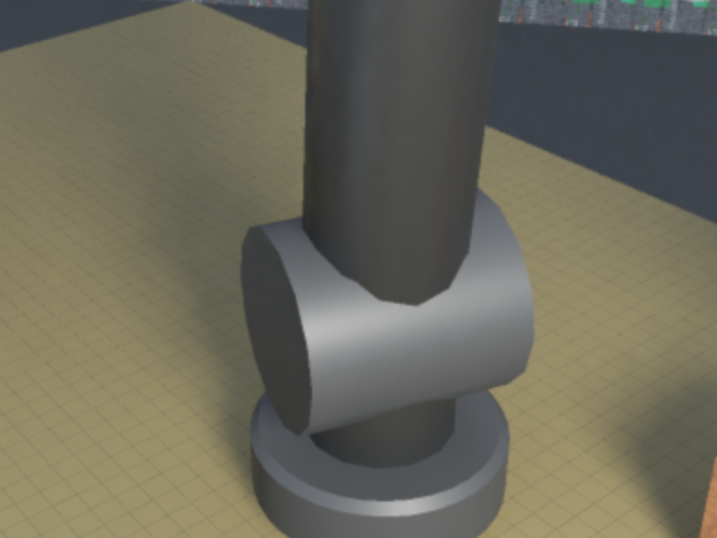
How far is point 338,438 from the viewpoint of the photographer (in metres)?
0.483

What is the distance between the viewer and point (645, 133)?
2.796m

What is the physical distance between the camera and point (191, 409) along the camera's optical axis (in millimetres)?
571

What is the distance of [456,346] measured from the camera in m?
0.452

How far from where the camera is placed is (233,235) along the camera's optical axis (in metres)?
0.715

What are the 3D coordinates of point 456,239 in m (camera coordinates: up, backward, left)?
(0.011, -0.435, -0.035)

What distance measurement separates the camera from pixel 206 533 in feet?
1.641

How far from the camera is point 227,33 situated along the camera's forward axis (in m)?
1.011

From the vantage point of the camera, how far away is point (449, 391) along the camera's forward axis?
46.8cm

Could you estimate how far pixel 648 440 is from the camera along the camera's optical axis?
1.828 feet
